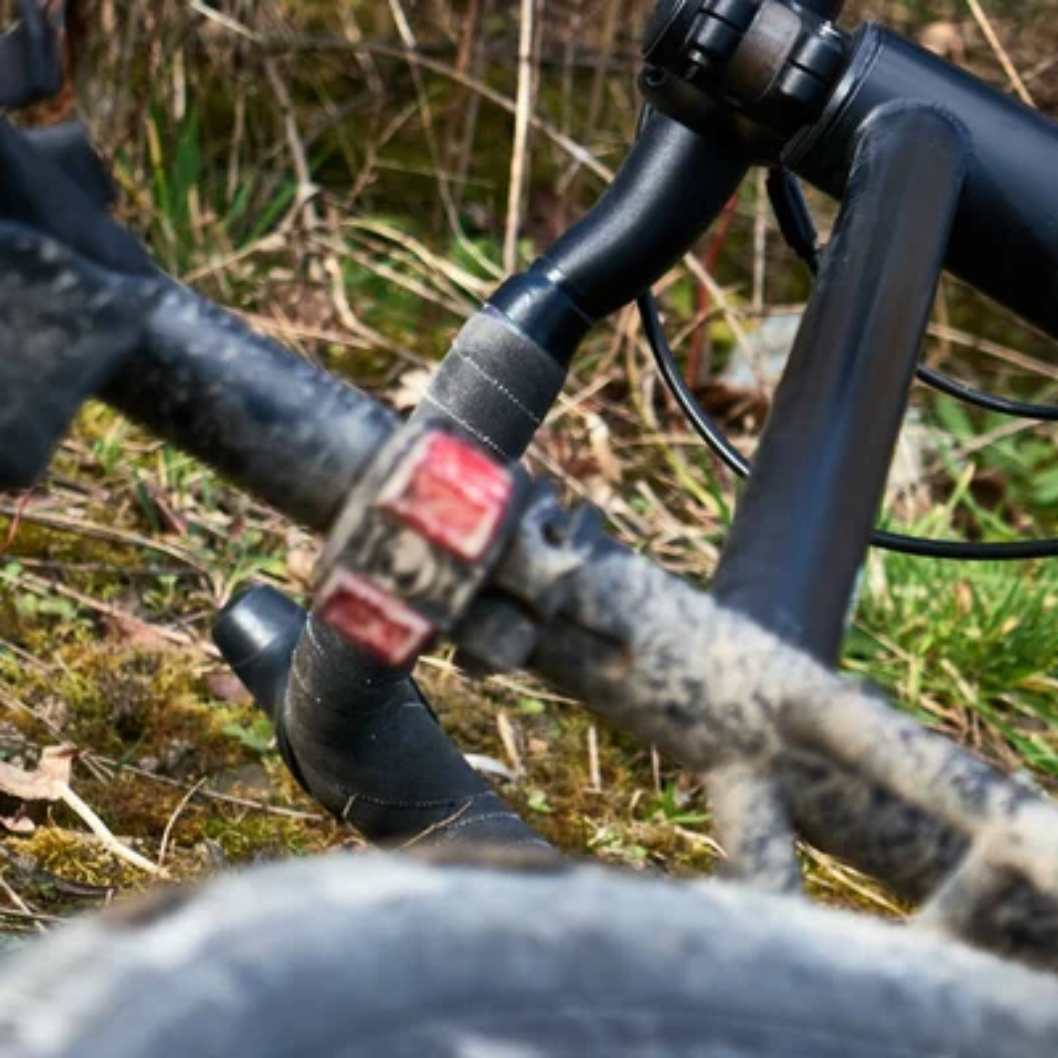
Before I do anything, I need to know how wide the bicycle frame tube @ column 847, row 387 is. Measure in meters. roughly 0.038 m
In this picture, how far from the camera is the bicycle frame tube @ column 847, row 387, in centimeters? The depth is 99.7 cm.
